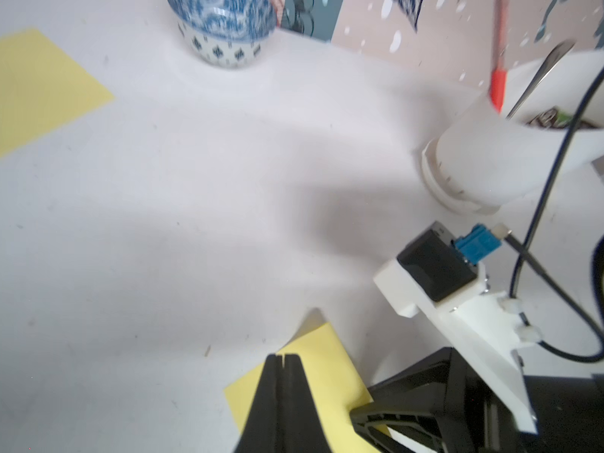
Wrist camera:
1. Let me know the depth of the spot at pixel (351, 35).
about 16.8 inches
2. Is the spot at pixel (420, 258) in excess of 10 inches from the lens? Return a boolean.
false
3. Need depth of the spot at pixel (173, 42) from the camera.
about 11.9 inches
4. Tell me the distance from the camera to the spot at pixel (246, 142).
about 10.9 inches
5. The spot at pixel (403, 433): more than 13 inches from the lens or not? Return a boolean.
false
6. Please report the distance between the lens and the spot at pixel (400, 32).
about 17.1 inches
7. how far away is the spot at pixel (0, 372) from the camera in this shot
about 5.8 inches
